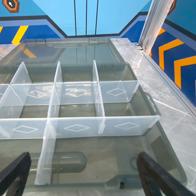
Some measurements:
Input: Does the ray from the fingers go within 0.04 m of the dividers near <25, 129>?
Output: no
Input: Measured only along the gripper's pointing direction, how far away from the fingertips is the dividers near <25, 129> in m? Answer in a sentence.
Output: In the gripper's forward direction, the gap from the tips to the dividers near <25, 129> measures 0.055 m.
